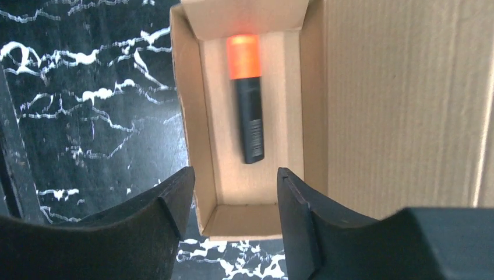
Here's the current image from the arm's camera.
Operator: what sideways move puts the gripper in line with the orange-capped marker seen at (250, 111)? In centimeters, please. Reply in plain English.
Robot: The lateral offset of the orange-capped marker seen at (250, 111) from the gripper fingertips is 1.1 cm right.
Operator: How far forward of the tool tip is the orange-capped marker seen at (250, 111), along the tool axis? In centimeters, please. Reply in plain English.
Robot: The forward offset of the orange-capped marker seen at (250, 111) from the gripper's fingertips along the gripper's axis is 7.6 cm.
